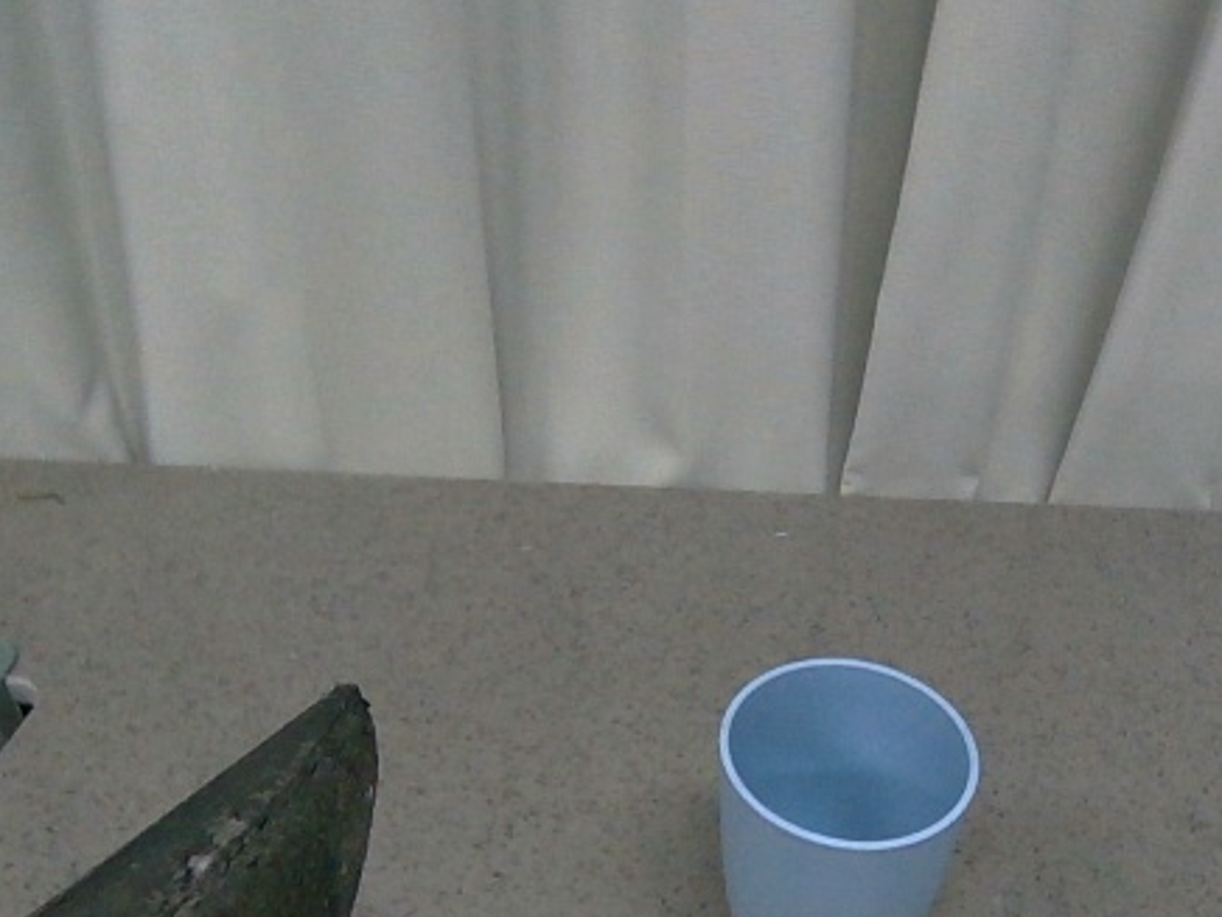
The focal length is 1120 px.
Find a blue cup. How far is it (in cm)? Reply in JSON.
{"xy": [847, 758], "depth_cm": 39.0}
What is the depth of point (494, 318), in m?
0.615
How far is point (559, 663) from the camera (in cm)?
52.5
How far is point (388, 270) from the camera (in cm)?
59.0
